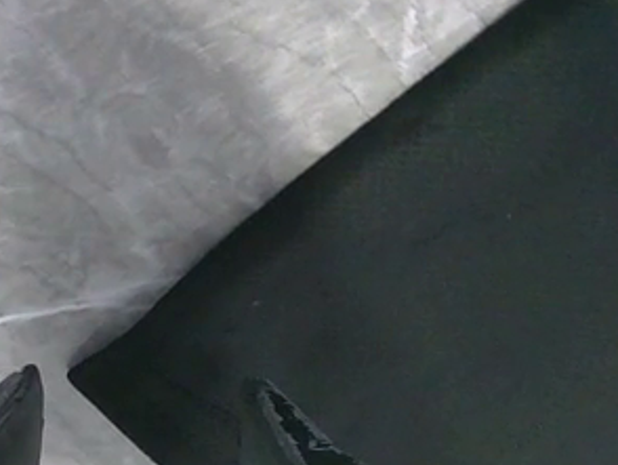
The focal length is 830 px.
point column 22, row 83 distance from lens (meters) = 0.128
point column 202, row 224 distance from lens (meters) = 0.147
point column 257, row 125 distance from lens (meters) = 0.141
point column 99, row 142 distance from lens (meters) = 0.136
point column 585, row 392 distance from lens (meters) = 0.187
